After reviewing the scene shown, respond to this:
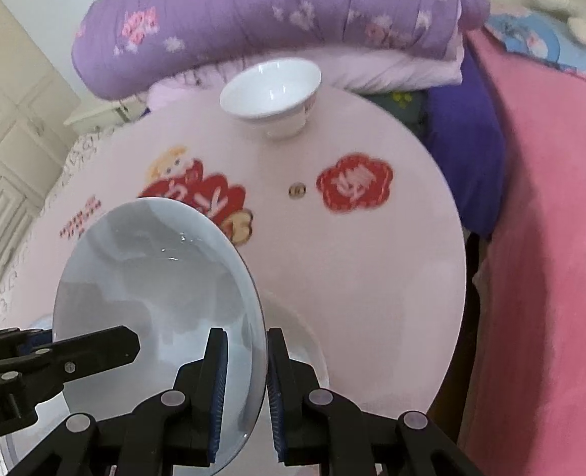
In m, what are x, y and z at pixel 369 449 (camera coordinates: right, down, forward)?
(0.019, 0.046, 0.057)

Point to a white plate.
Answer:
[298,345]

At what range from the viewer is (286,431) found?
6.7 centimetres

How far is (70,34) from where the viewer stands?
40.82 inches

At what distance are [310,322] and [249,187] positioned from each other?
0.476 feet

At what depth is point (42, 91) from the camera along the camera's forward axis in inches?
47.66

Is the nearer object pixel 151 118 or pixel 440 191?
pixel 440 191

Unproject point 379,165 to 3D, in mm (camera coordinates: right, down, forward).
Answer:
(79, -65, 269)

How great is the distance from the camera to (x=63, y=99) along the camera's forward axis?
1.356m

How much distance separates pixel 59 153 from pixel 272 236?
1.827m

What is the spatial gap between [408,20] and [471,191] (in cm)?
31.1

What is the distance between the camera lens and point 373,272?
8.63 inches

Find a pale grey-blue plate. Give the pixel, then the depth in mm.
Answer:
(157, 279), 148 mm

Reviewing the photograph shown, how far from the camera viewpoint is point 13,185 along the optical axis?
1.153 meters

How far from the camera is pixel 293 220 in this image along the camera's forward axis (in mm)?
261

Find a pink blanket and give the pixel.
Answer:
[562, 279]

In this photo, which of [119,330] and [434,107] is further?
[434,107]

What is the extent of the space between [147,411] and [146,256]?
0.315 ft

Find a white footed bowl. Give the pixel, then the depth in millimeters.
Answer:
[271, 89], 320 millimeters

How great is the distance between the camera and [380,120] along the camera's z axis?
0.985ft

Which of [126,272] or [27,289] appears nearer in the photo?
[126,272]

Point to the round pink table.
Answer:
(375, 279)
